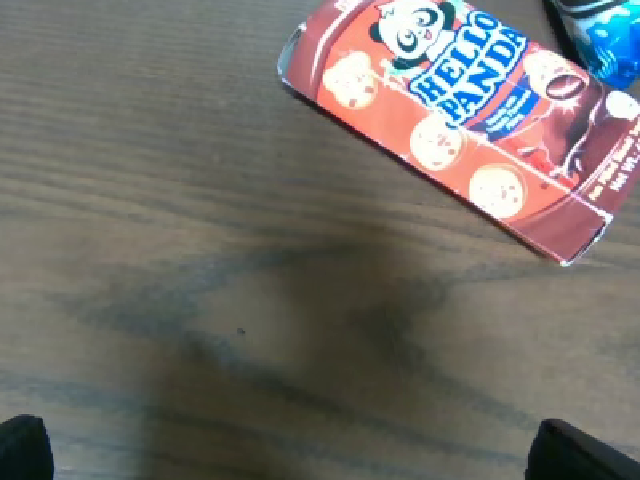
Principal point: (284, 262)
To reach the blue Oreo packet, what x, y, z offset in centimetres should be added to the fingertip position? Axes are the camera's: x right, y down, z forward.
Answer:
15.3, -13.5, 12.8
